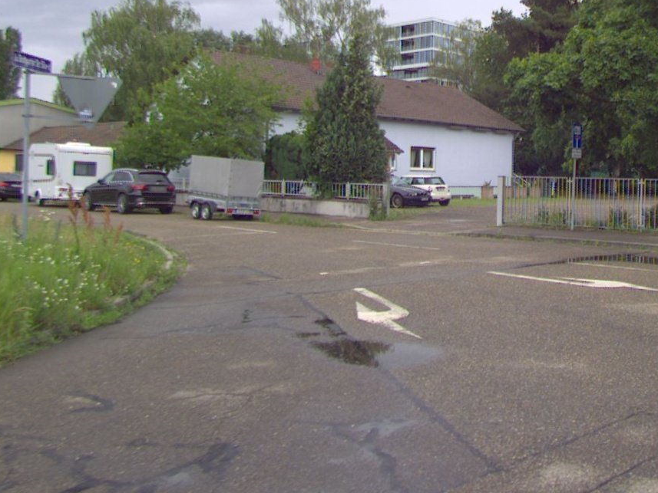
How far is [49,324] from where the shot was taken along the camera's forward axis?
795cm

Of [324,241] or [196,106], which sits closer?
[324,241]

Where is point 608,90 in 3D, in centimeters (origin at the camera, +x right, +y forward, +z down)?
(658, 1711, -352)

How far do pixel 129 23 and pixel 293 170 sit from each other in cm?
4614

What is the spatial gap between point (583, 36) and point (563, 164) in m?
5.01

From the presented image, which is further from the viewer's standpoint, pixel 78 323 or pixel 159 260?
pixel 159 260

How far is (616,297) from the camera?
30.7 ft

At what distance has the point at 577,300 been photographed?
30.2 ft

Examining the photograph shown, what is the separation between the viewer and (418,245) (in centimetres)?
1675

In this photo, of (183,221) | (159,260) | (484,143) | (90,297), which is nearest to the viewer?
(90,297)

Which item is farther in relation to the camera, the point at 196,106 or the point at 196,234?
the point at 196,106

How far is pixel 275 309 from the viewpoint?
30.2 ft

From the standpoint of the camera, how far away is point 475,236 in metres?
19.3

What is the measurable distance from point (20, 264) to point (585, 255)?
9736 millimetres

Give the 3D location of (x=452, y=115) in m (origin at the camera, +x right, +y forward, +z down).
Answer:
(7.63, 46.16, -7.82)

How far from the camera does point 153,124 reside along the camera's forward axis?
35.1 m

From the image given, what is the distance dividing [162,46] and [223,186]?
49.6 m

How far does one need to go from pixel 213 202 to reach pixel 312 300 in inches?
651

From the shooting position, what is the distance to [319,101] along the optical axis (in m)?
26.8

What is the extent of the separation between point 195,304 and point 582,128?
15.2m

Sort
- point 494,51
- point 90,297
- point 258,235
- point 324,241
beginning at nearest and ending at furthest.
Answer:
point 90,297 < point 324,241 < point 258,235 < point 494,51

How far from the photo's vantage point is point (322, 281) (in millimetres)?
11450

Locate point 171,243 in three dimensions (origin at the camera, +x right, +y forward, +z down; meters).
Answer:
(-3.54, 18.25, -0.09)
